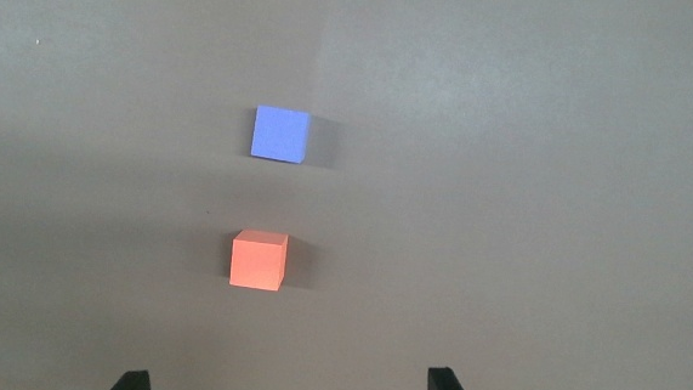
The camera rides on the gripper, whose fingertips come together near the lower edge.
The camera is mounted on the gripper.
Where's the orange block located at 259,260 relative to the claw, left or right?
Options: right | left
left
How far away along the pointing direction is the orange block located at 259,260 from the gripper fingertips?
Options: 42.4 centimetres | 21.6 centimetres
42.4 centimetres
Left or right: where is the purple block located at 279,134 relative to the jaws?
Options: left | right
left
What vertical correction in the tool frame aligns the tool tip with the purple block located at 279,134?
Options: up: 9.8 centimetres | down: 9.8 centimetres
up: 9.8 centimetres
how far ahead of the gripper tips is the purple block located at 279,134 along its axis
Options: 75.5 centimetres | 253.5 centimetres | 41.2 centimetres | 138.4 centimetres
41.2 centimetres
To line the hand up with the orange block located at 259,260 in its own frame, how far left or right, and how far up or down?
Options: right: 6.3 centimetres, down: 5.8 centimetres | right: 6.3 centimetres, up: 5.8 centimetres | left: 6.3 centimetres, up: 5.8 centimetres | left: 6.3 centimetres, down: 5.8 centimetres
left: 6.3 centimetres, down: 5.8 centimetres
